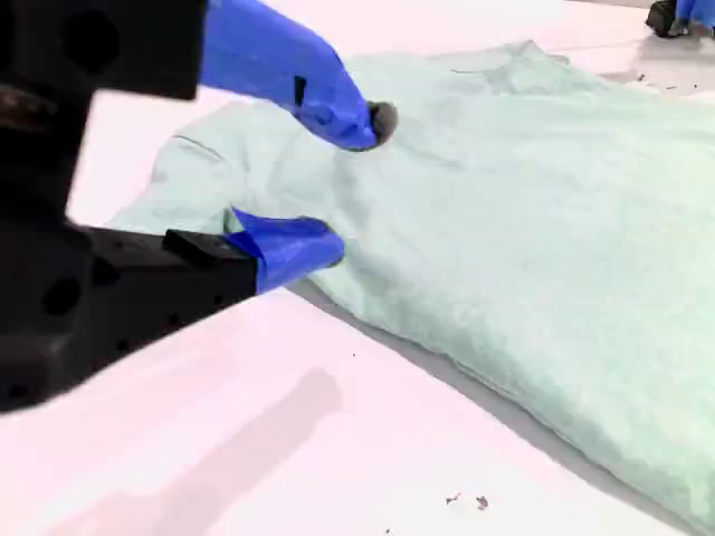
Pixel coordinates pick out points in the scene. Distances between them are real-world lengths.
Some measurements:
| line length the spot at pixel (x=160, y=402) to the spot at pixel (x=36, y=465) | 0.03 metres |
| depth reading for the spot at pixel (x=331, y=394) | 0.14 metres |
| range to the spot at pixel (x=697, y=500) | 0.11 metres |
